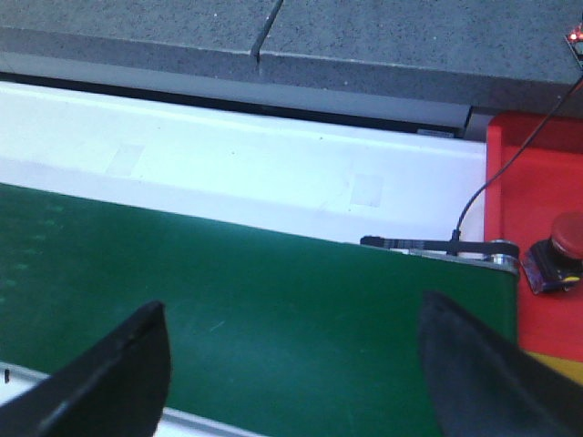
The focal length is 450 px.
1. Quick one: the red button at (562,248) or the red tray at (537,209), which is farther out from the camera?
The red tray.
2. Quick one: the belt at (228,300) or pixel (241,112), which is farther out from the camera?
Pixel (241,112).
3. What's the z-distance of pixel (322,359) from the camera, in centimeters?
30.1 centimeters.
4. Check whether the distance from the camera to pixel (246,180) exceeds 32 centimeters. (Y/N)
Y.
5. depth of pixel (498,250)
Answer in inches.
13.2 inches.
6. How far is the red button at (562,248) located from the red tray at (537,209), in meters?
0.108 meters.
